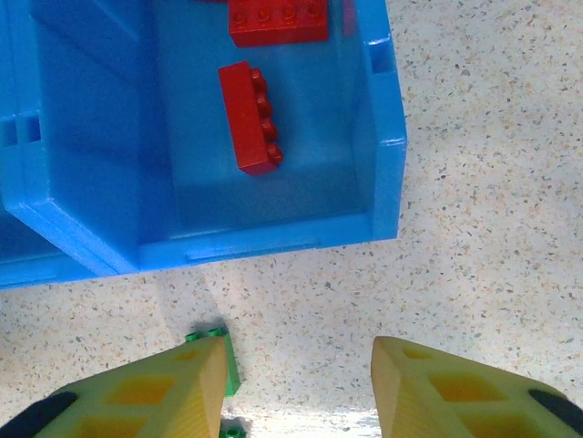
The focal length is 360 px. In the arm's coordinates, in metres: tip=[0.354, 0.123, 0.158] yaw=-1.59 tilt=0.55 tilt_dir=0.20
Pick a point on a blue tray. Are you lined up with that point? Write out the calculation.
Blue tray: at (118, 164)
Going straight down, the gripper lands at: (325, 290)
Offset right in the picture ≈ -0.111 m
Offset up in the picture ≈ 0.076 m
Picture right, in the arm's axes = (cos(yaw), sin(yaw)) = (cos(-1.59), sin(-1.59)) = (-0.019, -1.000)
Picture up, in the arm's axes = (-sin(yaw), cos(yaw)) = (1.000, -0.019)
Move = offset right × picture right + offset up × picture up = -0.111 × (-0.019, -1.000) + 0.076 × (1.000, -0.019) = (0.078, 0.110) m
Goal = tip + move = (0.354, 0.123) + (0.078, 0.110) = (0.432, 0.233) m
Length of the move = √(0.078² + 0.110²) = 0.135 m
Lined up (within 0.02 m)? 0.135 ≥ 0.02, so no
